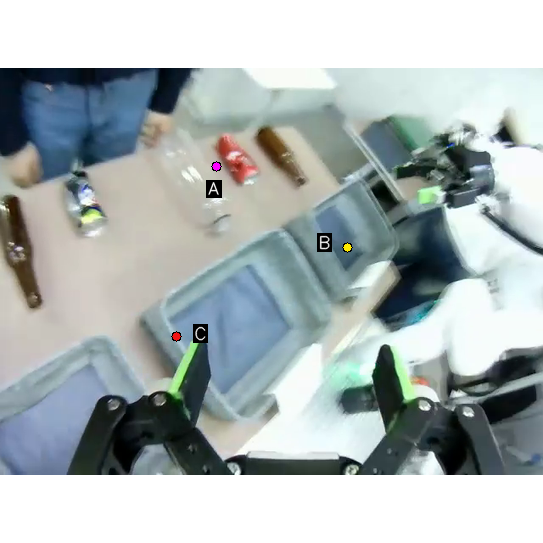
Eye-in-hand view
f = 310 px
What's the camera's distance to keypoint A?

686 millimeters.

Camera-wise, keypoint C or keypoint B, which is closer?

Keypoint C.

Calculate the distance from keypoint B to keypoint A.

407 millimeters.

